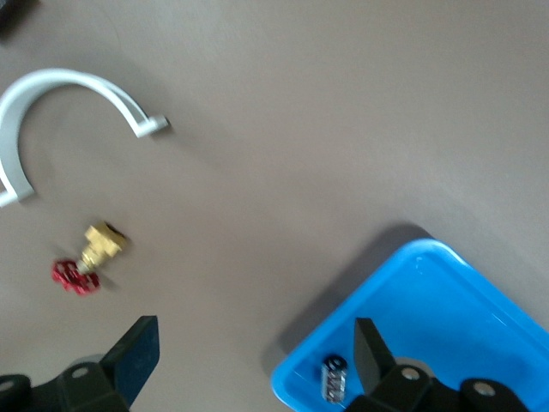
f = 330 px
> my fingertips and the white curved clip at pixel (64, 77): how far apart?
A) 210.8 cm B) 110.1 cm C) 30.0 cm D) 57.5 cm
C
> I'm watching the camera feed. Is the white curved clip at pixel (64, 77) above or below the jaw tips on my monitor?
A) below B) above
B
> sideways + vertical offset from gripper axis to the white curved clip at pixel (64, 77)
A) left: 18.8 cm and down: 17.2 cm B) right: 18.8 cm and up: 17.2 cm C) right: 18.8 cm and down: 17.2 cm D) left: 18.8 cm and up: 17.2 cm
D
